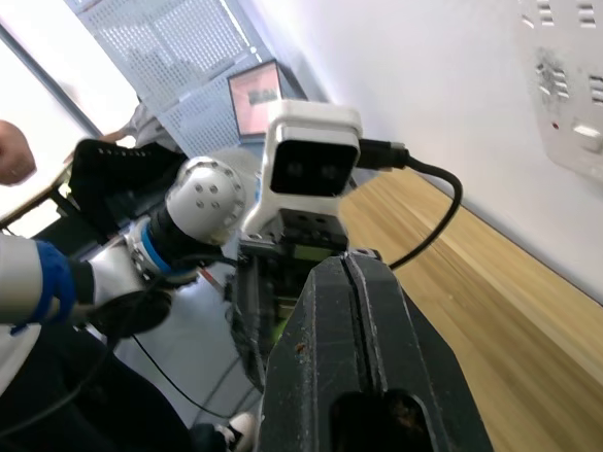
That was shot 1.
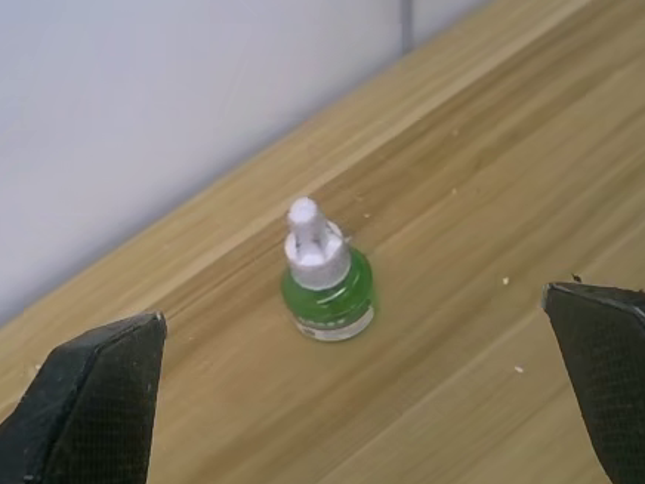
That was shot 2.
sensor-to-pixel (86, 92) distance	0.297 m
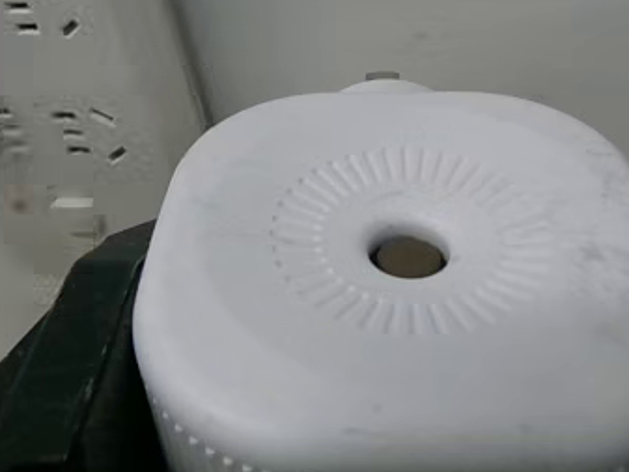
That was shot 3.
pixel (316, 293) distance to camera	0.069 m
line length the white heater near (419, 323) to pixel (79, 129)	0.197 m
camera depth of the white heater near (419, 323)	0.067 m
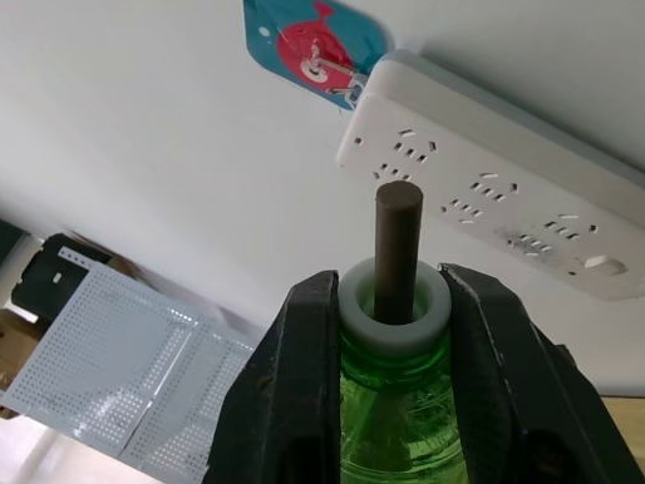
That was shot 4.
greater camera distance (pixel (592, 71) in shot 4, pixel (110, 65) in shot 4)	pixel (110, 65) in shot 4
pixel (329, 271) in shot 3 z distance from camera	0.072 m
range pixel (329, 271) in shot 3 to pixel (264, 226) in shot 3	0.009 m
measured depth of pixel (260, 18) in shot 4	0.222 m
